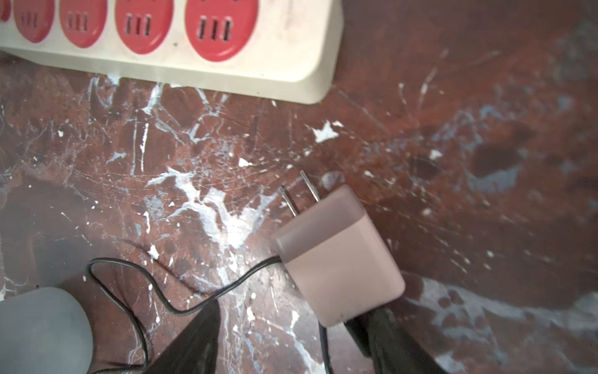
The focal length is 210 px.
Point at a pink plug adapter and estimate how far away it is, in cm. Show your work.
Position in the image: (331, 247)
Edge pixels: (287, 271), (371, 221)
Apparent size = √((371 − 287)² + (271 − 221)²) = 98 px
Actual size ≈ 4.1 cm
Depth = focal length × actual size ÷ apparent size = 210 × 4.1 ÷ 98 = 8.8 cm
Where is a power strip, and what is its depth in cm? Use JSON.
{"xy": [260, 48], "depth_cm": 8.8}
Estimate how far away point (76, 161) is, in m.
0.170
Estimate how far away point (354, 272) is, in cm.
8.5
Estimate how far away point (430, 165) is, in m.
0.097
